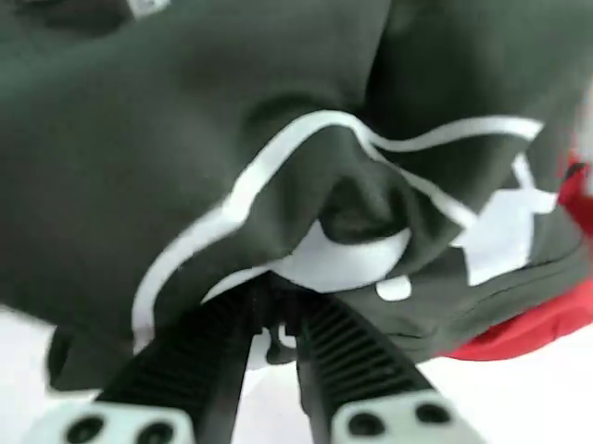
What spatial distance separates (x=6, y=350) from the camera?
0.227 meters

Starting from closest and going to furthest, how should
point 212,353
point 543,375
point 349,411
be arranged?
point 349,411 < point 212,353 < point 543,375

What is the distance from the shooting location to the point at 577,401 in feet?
0.724

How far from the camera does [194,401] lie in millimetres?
79

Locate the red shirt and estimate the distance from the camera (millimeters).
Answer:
[528, 327], 169 millimeters

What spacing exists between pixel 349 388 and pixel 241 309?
0.039m

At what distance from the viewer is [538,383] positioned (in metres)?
0.222

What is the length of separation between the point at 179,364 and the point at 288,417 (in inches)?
6.44

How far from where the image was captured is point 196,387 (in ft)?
0.273

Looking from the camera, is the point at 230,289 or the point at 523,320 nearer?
the point at 230,289

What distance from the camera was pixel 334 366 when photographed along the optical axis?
0.089 metres

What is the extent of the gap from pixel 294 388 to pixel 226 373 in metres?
0.154

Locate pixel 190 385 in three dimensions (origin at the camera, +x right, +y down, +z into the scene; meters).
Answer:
(-0.021, 0.032, 0.083)

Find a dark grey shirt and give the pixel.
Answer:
[186,139]

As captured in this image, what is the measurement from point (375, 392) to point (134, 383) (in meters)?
0.047

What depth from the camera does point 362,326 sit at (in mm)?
102

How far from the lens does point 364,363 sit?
9.0 cm

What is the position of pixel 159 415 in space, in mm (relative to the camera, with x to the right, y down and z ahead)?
(-23, 33, 71)

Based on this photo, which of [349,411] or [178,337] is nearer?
[349,411]
